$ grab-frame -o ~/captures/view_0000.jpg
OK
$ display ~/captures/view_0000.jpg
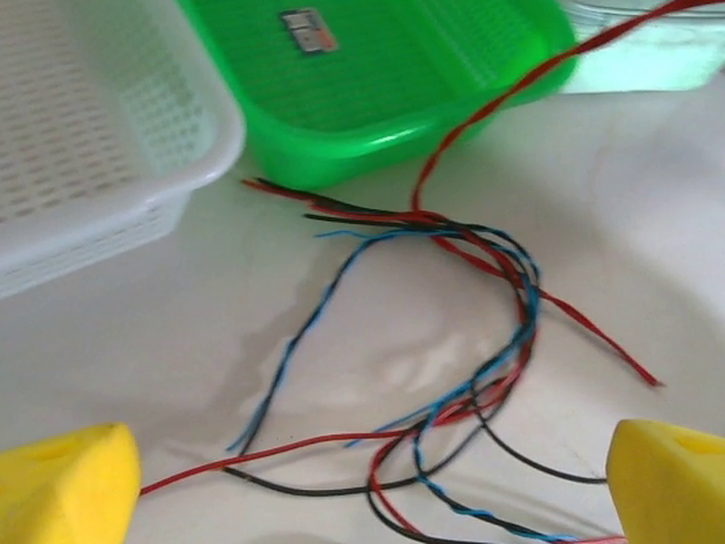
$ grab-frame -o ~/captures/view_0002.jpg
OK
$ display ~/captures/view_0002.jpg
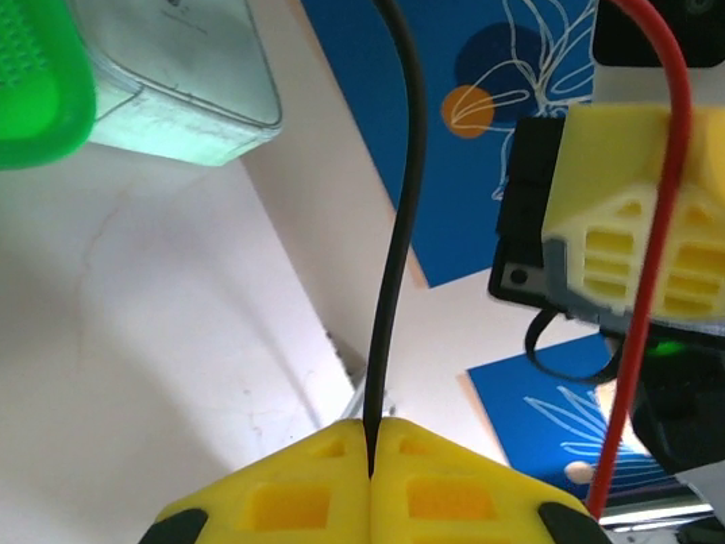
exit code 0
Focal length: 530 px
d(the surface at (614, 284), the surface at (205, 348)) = 41.6 centimeters
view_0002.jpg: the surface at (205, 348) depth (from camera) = 48.7 centimeters
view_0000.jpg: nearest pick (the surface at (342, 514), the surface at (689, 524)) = The surface at (689, 524)
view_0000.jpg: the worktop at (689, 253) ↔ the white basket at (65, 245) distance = 44.6 centimeters
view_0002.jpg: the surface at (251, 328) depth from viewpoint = 55.5 centimeters
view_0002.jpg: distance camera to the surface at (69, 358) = 36.8 centimeters
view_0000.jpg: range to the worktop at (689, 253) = 43.2 centimeters
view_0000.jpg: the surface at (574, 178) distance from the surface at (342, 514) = 32.0 centimeters
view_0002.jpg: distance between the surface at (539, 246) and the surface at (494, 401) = 59.3 centimeters
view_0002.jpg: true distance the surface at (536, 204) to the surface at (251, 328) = 42.1 centimeters
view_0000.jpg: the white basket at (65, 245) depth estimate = 22.2 centimeters
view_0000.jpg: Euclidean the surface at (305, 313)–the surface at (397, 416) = 8.5 centimeters
